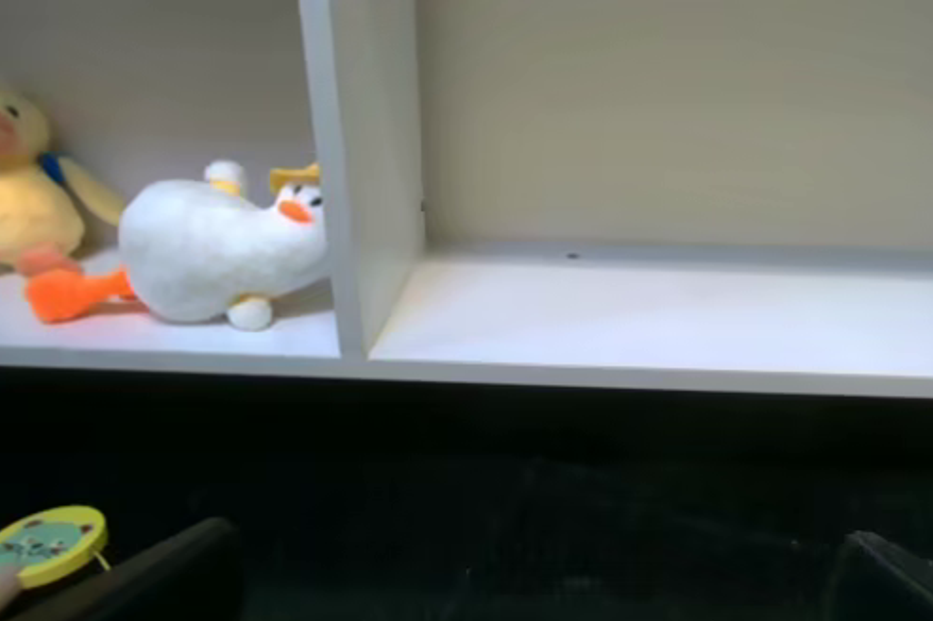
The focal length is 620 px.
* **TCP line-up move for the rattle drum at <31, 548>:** 241 mm left, then 147 mm down.
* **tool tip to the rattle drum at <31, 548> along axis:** 131 mm.
